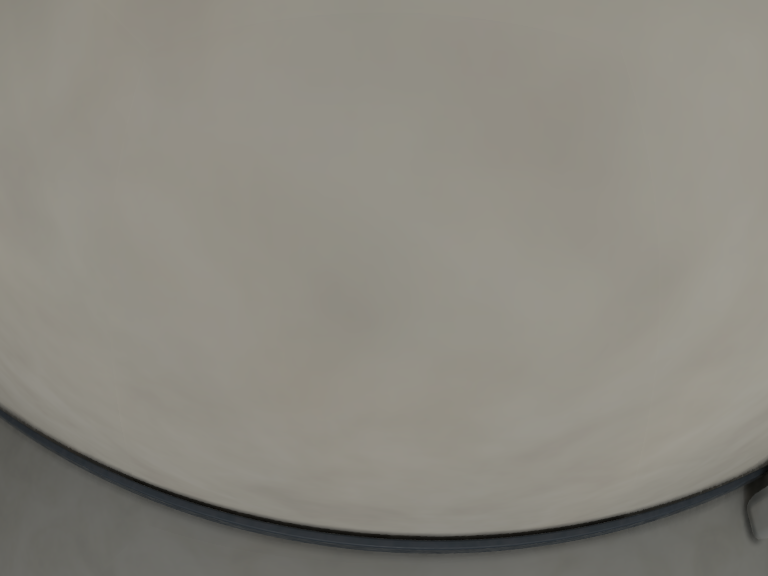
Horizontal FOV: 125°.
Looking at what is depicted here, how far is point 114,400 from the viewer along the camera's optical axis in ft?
1.830

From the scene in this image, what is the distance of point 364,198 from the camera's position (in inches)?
9.83

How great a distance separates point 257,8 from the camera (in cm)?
16.1

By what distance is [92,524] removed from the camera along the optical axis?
0.994 metres

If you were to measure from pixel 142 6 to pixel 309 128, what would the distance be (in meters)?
0.167

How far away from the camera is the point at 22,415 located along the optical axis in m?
1.071

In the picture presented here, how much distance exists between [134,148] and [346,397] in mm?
362

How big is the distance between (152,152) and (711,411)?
95.0 centimetres

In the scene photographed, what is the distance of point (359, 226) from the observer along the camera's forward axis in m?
0.266

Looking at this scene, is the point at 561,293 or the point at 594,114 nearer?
the point at 594,114

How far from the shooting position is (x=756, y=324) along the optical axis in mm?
299

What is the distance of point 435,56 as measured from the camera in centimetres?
18.1

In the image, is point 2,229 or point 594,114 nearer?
point 594,114

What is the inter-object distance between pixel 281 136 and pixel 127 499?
1861mm

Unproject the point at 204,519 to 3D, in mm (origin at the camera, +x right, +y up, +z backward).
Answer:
(-785, -1013, -1160)

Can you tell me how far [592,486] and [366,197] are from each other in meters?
0.910

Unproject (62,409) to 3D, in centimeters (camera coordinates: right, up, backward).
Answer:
(-100.6, -38.0, -72.1)

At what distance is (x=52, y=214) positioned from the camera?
26.7 cm

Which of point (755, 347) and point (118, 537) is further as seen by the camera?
point (118, 537)

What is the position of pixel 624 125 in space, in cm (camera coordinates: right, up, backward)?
(17.1, 11.6, -19.0)

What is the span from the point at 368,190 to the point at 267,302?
0.508 feet

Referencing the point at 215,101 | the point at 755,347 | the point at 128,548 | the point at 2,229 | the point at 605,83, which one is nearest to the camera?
the point at 605,83

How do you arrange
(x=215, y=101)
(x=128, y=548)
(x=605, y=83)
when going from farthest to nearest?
(x=128, y=548), (x=215, y=101), (x=605, y=83)
